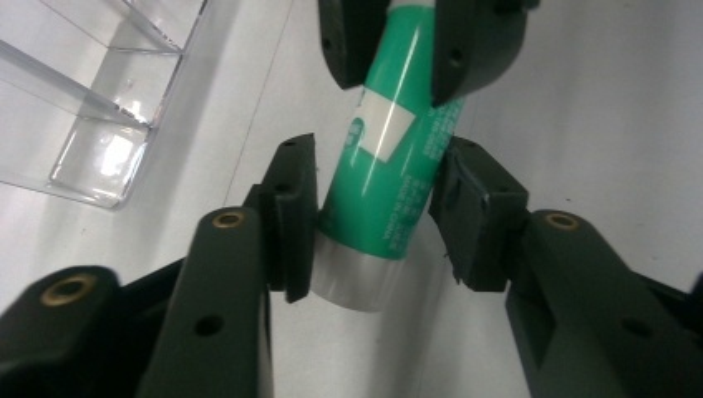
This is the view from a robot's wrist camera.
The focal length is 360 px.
Along the camera's viewing axis, the spot at pixel (159, 208) is 6.3 in out.
Judging by eye, the spot at pixel (35, 216) is 7.2 in from the camera.
Judging by eye, the spot at pixel (458, 325) is 4.4 in from the camera.
